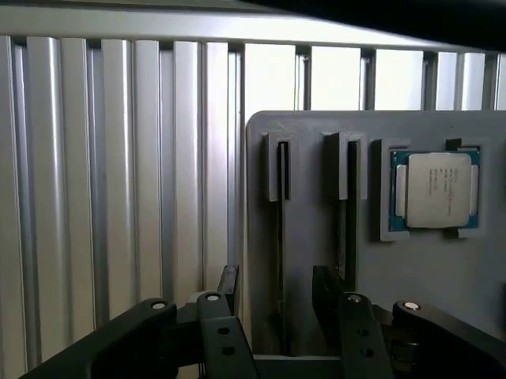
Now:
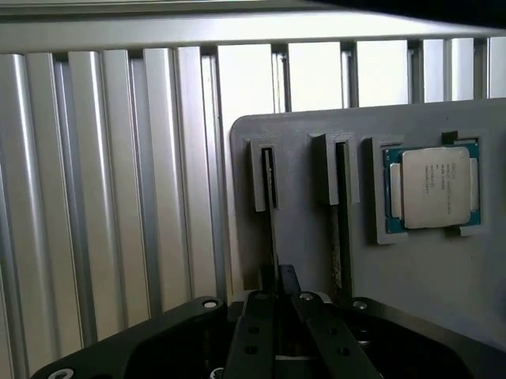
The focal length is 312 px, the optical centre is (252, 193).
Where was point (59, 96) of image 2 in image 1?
[90, 82]
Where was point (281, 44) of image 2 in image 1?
[304, 46]
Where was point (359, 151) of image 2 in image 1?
[369, 151]
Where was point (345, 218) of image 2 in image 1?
[355, 214]
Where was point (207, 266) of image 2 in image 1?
[221, 251]
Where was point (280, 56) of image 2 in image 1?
[302, 58]
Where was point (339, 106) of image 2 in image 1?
[355, 108]
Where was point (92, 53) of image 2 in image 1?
[124, 42]
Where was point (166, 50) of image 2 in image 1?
[195, 44]
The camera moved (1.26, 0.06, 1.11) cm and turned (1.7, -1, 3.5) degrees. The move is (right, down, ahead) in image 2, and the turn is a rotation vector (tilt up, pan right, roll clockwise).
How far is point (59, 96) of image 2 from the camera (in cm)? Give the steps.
Same point in image 1: (90, 82)
Lens distortion: small
Corrected for the turn = (90, 82) rotated by (-1.7, 1, -3.5) degrees = (92, 103)
Shift in x = 92 - 59 = 33 px
Pixels from centre = 92 - 252 = -160 px
Depth = (focal length × move right - pixels from centre × move ahead) / shift = (312 × 1.26 - (-160) × 1.11) / 33 = (393.12 - (-177.6)) / 33 = 570.72 / 33 = 17.3 cm
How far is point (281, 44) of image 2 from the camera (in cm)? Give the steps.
Same point in image 1: (304, 46)
Lens distortion: small
Corrected for the turn = (304, 46) rotated by (-1.7, 1, -3.5) degrees = (300, 54)
Shift in x = 300 - 281 = 19 px
Pixels from centre = 300 - 252 = 48 px
Depth = (focal length × move right - pixels from centre × move ahead) / shift = (312 × 1.26 - 48 × 1.11) / 19 = (393.12 - 53.28) / 19 = 339.84 / 19 = 17.9 cm
